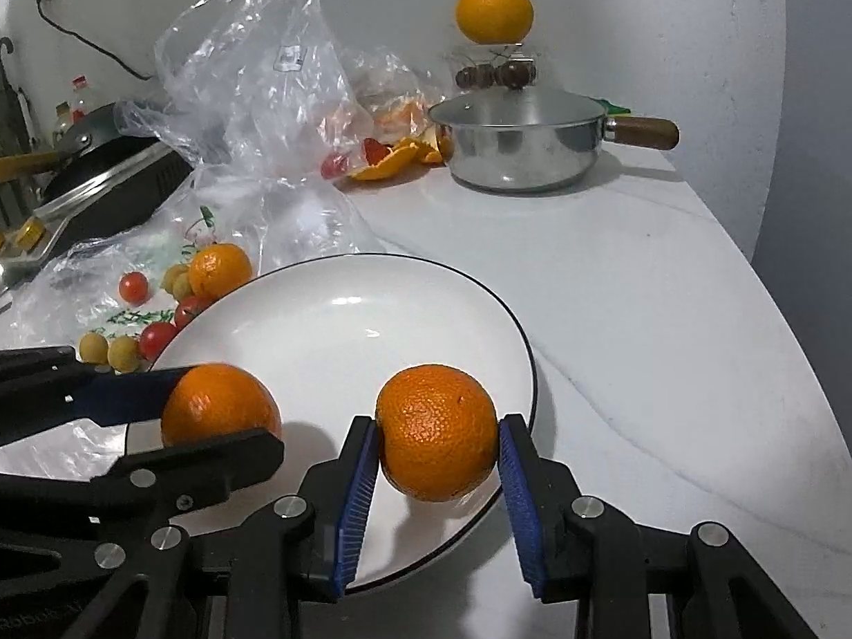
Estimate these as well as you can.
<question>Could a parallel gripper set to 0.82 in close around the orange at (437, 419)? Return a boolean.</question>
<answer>false</answer>
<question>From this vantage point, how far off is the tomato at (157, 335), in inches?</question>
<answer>8.7 in</answer>
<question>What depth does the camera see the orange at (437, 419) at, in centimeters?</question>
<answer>10.7 cm</answer>
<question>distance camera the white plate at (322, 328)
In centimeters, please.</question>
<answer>22.1 cm</answer>
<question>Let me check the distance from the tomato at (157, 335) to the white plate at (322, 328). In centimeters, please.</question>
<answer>11.0 cm</answer>
